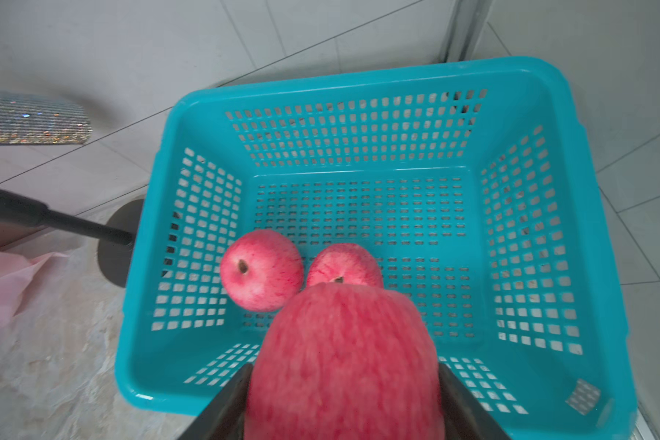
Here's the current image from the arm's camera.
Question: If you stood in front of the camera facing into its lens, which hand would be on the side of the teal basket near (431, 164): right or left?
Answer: left

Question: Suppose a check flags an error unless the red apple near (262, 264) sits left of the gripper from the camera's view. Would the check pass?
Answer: yes

